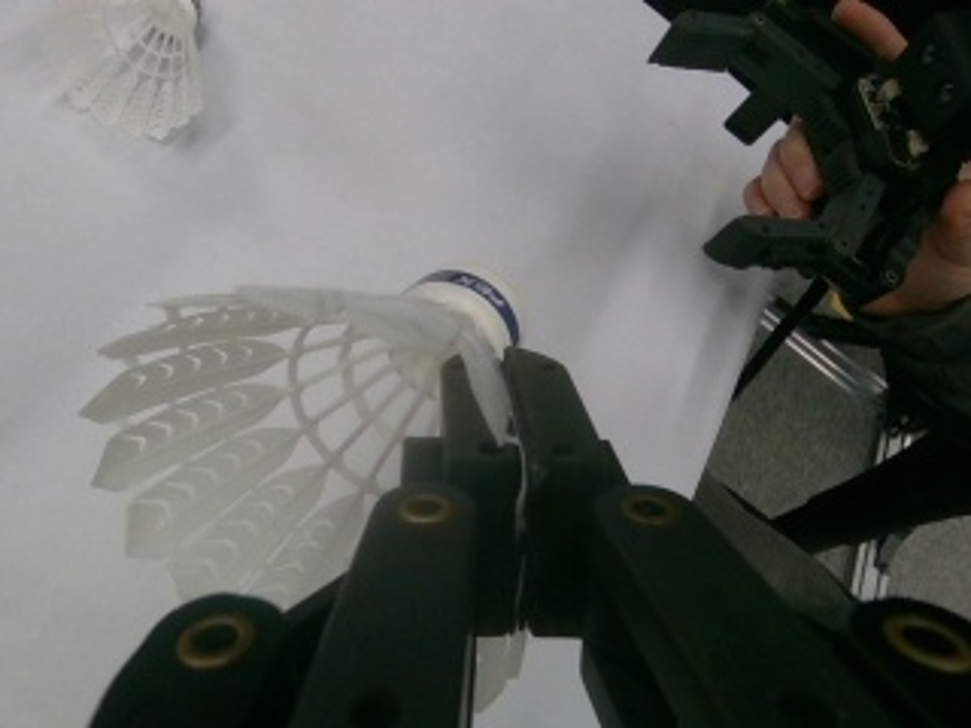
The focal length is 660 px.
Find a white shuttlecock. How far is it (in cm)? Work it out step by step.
Location: (122, 40)
Edge pixels: (59, 69), (198, 69)
Size in the image = 198 − 59 = 139 px
Physical size ≈ 5.9 cm
Depth = focal length × physical size ÷ size in the image = 660 × 5.9 ÷ 139 = 28.0 cm
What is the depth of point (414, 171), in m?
0.341
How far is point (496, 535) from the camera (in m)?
0.081
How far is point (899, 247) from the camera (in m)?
0.264
